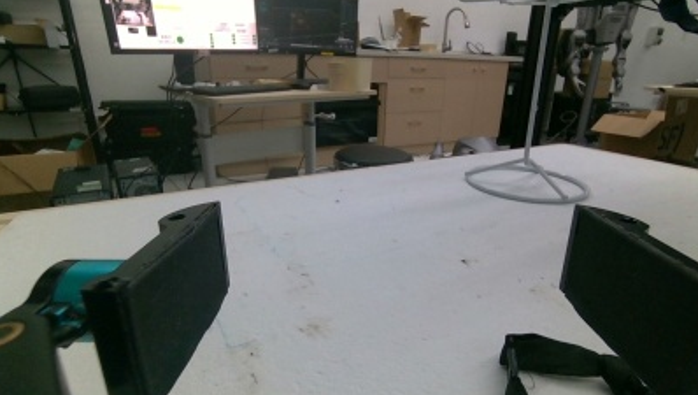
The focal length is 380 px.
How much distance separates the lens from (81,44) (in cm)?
250.1

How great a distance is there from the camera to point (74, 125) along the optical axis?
8.114 feet

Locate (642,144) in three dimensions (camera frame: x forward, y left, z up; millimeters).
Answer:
(1912, -1508, 270)

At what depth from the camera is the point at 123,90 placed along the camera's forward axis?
2.664 m

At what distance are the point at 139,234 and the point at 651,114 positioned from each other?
2.487 m

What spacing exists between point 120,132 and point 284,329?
2605 millimetres

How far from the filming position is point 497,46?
356.5 centimetres

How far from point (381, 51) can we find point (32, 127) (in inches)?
91.67

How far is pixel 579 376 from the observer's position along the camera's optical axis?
169 millimetres

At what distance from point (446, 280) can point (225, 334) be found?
0.140 metres

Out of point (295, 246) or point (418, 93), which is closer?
point (295, 246)

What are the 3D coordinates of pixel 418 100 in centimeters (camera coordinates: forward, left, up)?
(305.5, -55.7, 77.4)

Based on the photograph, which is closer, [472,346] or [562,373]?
[562,373]

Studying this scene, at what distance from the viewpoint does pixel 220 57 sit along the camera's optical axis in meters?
2.368

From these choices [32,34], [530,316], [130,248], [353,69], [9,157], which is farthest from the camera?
[32,34]

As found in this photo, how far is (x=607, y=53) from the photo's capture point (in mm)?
3267

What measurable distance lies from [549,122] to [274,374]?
13.035ft

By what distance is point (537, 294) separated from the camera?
23.6cm

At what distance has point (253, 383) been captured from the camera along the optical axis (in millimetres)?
169

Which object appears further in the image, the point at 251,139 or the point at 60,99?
the point at 60,99

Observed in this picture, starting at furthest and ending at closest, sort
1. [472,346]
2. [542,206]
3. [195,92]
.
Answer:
[195,92], [542,206], [472,346]

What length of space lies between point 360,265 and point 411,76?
114.31 inches

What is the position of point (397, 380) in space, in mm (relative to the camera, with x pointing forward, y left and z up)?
(172, -22, -83)
